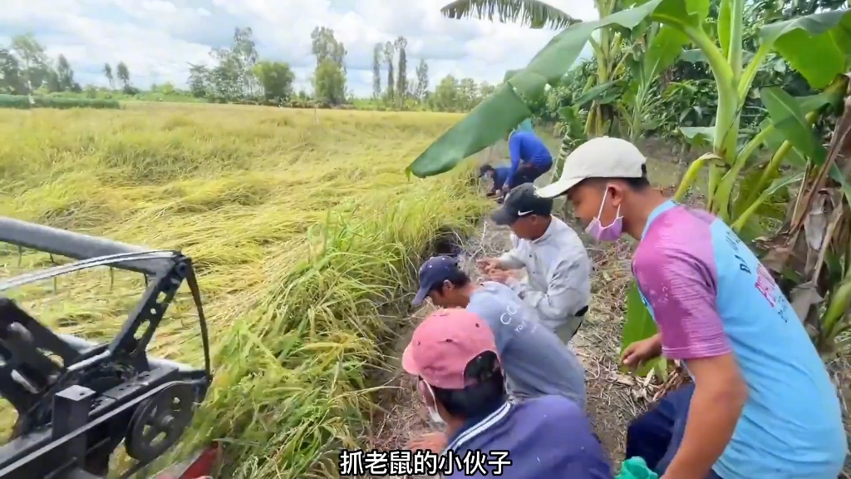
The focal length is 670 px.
**does the camera sit more than 8 ft from the pink baseball cap located at column 447, row 347
(A) Yes
(B) No**
B

**Tell me the distance from the viewpoint to the blue baseball cap located at column 435, row 274.
(A) 11 ft
(B) 7 ft**
B

**Which is the far one, the pink and blue shirt located at column 750, row 329 or the black baseball cap located at column 522, row 205?
(A) the pink and blue shirt
(B) the black baseball cap**
B

**Out of the pink face mask located at column 608, row 229 and point column 326, row 261, which one is the farther away?
(A) the pink face mask located at column 608, row 229
(B) point column 326, row 261**
B

**What depth does the camera see point column 270, row 70 at?
(A) 6 ft
(B) 9 ft
(C) 21 ft
(D) 14 ft**
B

**Report the depth value at point column 142, row 185.
(A) 5 ft
(B) 8 ft**
B

**How far from the camera would you say point column 822, row 318 is?
(A) 11 ft
(B) 7 ft**
B

